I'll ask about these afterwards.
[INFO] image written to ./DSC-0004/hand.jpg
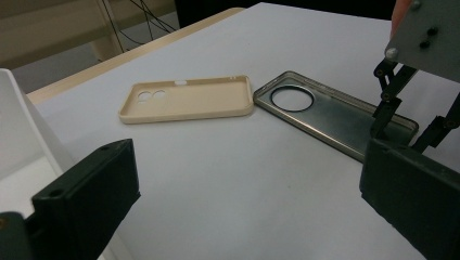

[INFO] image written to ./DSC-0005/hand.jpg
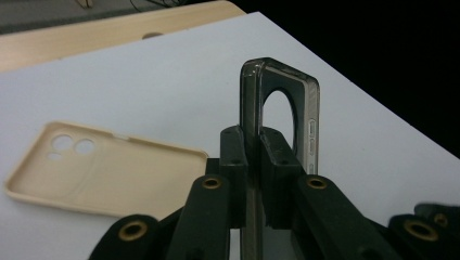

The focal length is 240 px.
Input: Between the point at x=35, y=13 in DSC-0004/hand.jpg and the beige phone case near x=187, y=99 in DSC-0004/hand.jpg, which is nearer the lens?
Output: the beige phone case near x=187, y=99 in DSC-0004/hand.jpg
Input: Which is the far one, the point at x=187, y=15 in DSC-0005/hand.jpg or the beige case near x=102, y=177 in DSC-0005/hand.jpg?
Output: the point at x=187, y=15 in DSC-0005/hand.jpg
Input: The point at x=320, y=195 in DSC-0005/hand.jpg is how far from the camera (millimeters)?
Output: about 66 millimeters
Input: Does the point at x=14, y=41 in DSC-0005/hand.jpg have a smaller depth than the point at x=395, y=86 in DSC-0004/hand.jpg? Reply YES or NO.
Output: NO
